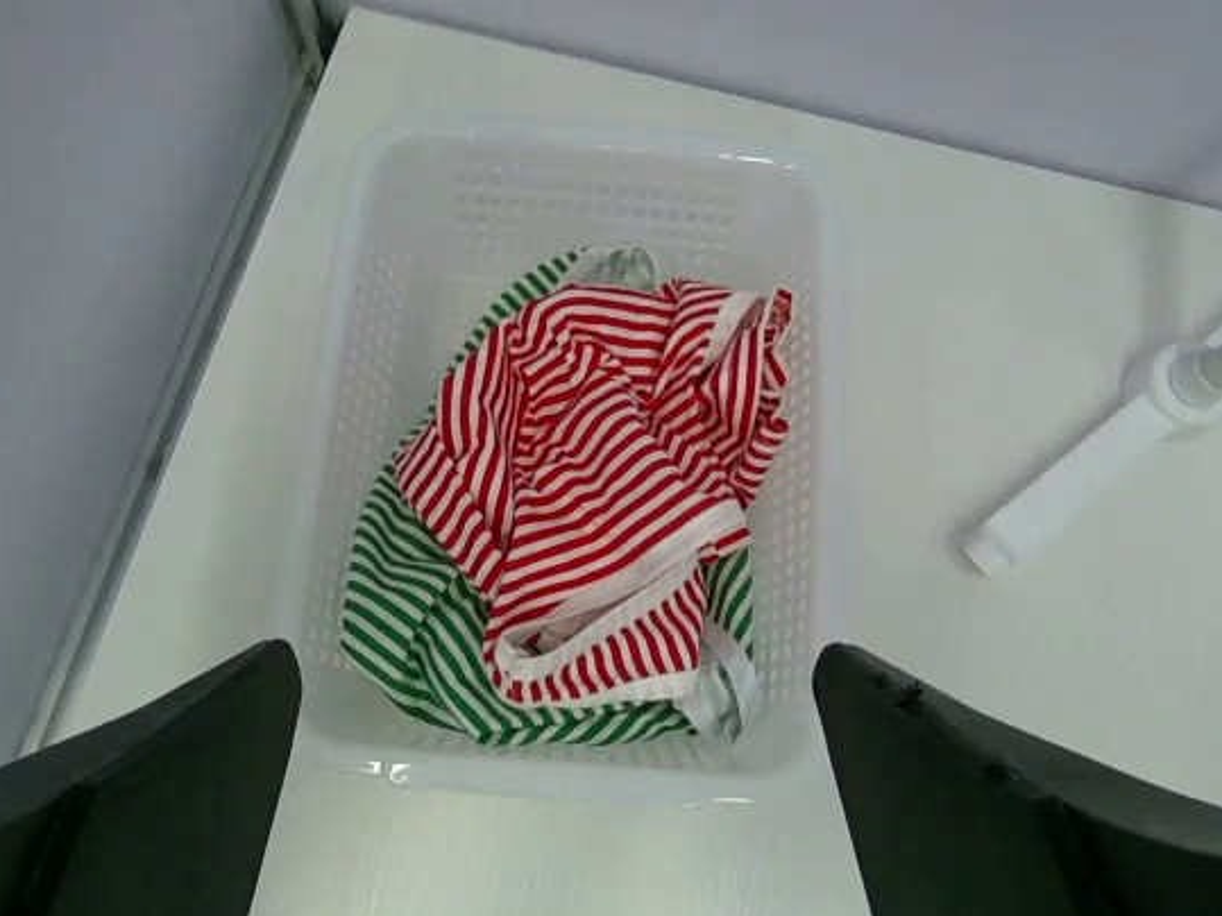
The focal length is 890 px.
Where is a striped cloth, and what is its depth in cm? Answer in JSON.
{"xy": [416, 613], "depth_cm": 42.2}
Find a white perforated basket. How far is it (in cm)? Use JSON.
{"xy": [454, 205], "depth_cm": 51.8}
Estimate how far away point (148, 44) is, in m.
0.480
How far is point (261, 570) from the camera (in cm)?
52.1
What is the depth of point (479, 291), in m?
0.562
